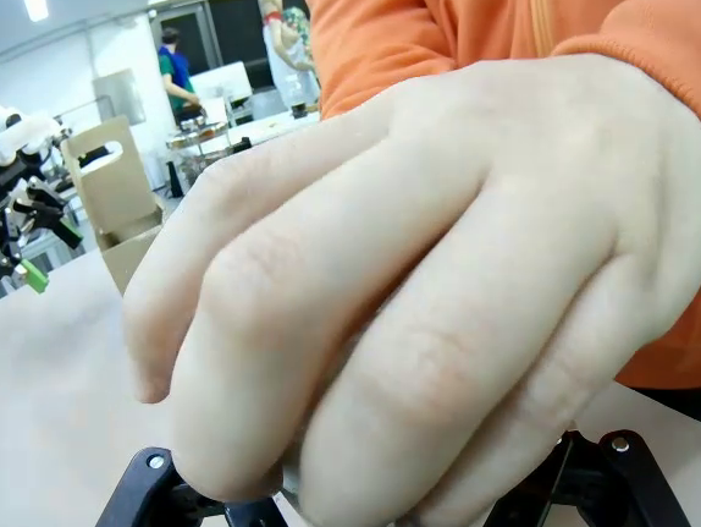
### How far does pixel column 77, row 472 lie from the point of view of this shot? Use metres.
0.273

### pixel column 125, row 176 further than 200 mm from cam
Yes

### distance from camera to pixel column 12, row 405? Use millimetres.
367

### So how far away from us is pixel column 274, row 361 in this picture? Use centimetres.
6.8

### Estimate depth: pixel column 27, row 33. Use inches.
147.2

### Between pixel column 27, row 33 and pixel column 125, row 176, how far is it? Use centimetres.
546.1

